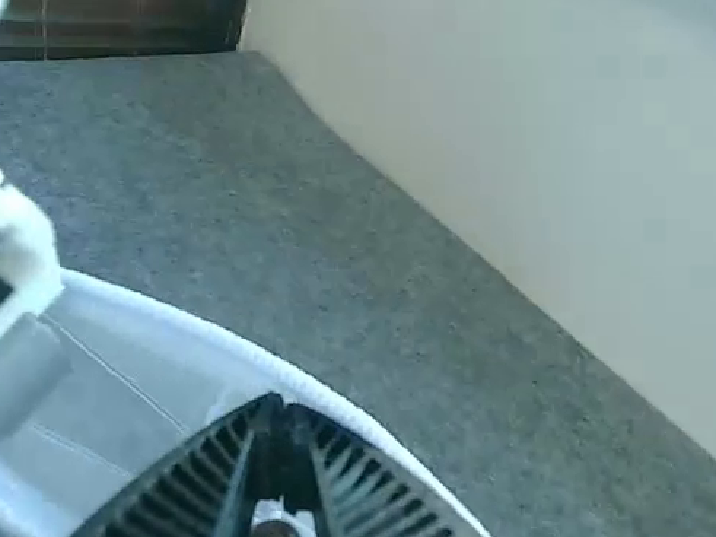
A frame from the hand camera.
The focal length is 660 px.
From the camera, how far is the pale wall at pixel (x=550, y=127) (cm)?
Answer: approx. 44.5 cm
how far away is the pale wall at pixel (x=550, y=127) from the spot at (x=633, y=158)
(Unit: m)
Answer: approx. 0.059 m
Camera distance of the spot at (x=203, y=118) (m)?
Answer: approx. 0.533 m
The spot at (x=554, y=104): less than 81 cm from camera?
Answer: yes
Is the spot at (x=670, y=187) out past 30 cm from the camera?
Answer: yes
